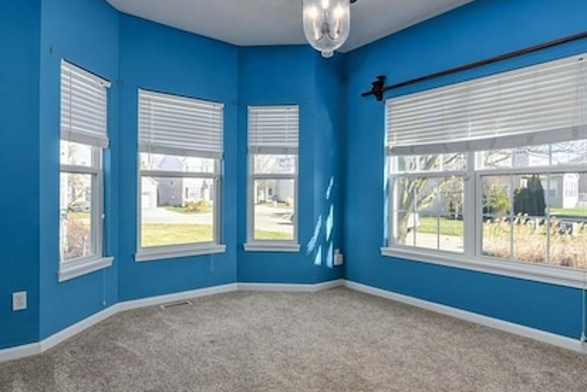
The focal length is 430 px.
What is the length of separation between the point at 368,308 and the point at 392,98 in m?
2.13

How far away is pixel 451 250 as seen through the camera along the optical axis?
3.91 metres

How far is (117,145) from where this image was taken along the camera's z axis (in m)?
3.98

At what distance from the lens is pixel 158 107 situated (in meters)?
4.26

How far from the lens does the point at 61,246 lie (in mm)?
3316

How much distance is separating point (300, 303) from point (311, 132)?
72.1 inches

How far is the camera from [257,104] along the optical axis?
4736 mm

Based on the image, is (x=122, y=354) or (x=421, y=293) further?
(x=421, y=293)

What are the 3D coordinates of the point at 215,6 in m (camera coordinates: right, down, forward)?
(-0.69, -1.69, 3.78)

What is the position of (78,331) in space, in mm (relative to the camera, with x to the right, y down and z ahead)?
(-1686, 1067, 3411)

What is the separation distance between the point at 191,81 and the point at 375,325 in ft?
9.84

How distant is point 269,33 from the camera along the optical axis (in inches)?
172

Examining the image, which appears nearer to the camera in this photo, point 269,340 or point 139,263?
point 269,340

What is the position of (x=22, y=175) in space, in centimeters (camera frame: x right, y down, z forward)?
(-183, -14, 292)

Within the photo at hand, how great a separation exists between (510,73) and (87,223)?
3755 mm

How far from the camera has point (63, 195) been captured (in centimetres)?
337

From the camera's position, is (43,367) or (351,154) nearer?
(43,367)

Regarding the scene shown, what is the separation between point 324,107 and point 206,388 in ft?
10.7

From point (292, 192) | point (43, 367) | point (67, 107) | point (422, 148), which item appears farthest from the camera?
point (292, 192)

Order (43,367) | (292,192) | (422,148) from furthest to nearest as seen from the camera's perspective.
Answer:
1. (292,192)
2. (422,148)
3. (43,367)

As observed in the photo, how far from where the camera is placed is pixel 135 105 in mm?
4090

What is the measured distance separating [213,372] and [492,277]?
2.34 meters

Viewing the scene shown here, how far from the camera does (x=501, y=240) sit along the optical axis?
3526 mm
